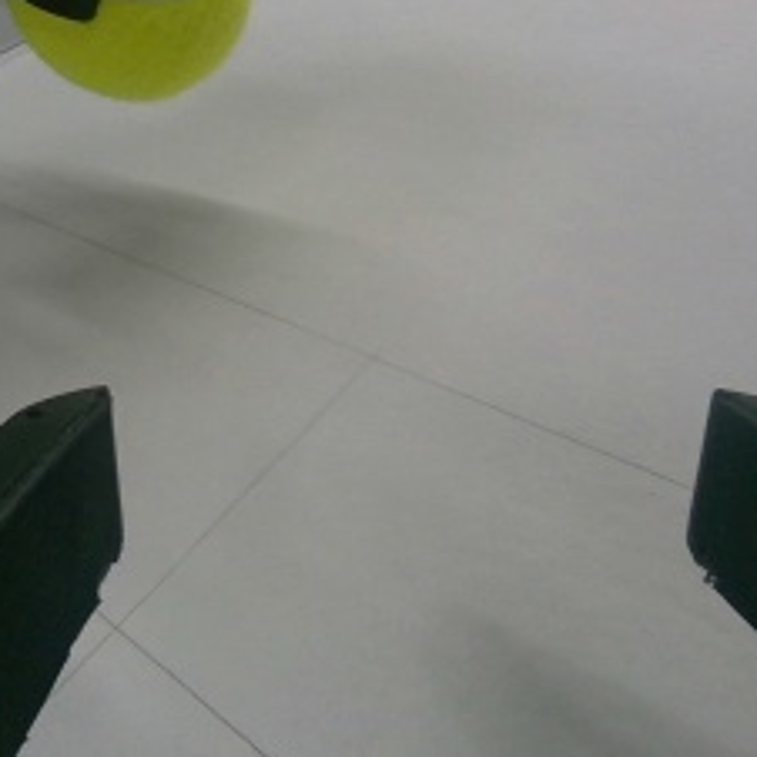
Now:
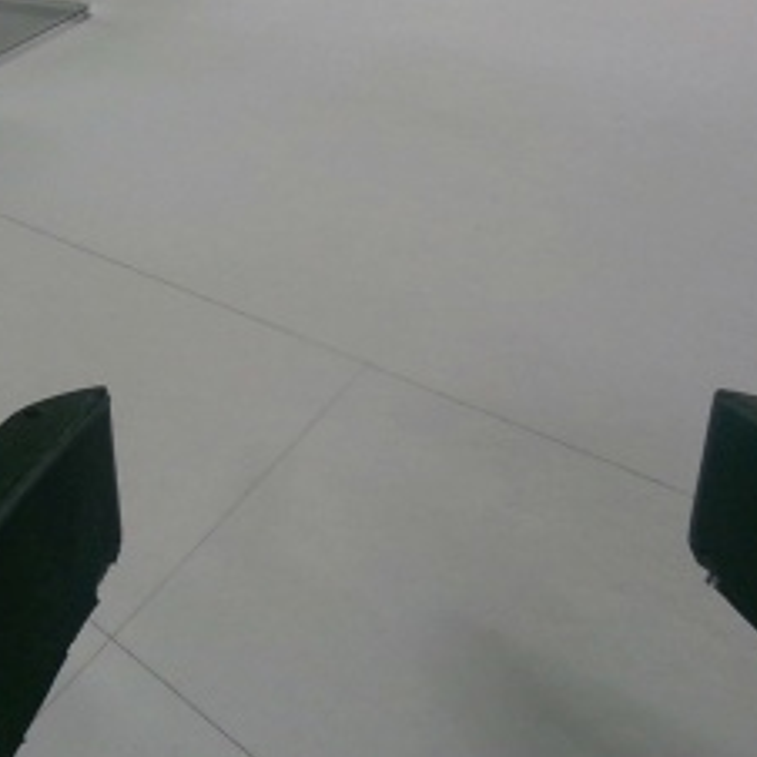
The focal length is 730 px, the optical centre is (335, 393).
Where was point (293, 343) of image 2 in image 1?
[299, 337]
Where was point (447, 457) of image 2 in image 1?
[451, 451]
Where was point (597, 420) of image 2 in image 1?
[603, 415]
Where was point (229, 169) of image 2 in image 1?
[237, 163]
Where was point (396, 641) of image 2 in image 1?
[398, 634]
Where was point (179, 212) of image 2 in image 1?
[187, 206]
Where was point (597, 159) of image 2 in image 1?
[607, 153]
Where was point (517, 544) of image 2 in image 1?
[520, 539]
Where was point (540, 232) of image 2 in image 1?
[548, 227]
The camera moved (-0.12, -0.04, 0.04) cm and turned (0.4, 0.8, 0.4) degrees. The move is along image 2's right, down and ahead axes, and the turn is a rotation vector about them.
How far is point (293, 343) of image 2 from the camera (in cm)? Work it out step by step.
In image 1: (299, 337)
Lens distortion: small
Without the rotation = (299, 337) rotated by (-0.4, -0.8, -0.4) degrees = (288, 342)
Shift in x = 288 - 293 = -5 px, too small to triangulate
Depth by eye ≈ 20.8 cm
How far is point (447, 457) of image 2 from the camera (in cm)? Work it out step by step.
In image 1: (451, 451)
Lens distortion: small
Without the rotation = (451, 451) rotated by (-0.4, -0.8, -0.4) degrees = (441, 455)
Shift in x = 441 - 447 = -6 px, too small to triangulate
Depth by eye ≈ 17.2 cm
